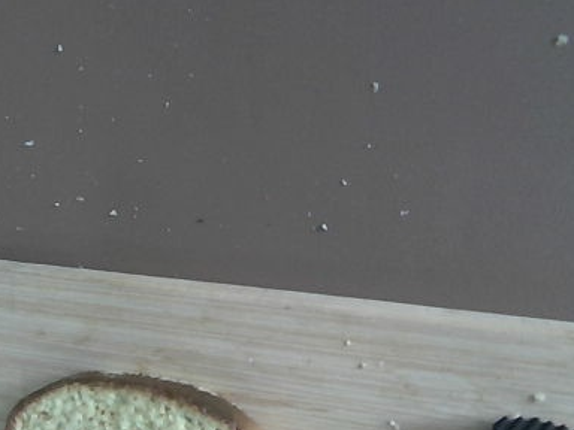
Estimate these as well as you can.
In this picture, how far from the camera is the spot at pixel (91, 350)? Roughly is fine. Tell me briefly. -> Somewhere near 261 mm.
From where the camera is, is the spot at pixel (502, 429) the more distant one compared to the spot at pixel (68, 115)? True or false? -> False
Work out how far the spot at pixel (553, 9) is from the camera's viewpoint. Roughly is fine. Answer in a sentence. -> The spot at pixel (553, 9) sits about 242 mm away.
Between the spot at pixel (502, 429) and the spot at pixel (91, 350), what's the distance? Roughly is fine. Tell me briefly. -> ~151 mm
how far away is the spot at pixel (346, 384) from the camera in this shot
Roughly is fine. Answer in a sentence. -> It's about 241 mm away.
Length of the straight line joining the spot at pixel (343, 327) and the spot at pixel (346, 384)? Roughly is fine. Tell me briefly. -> Around 20 mm, point to point.
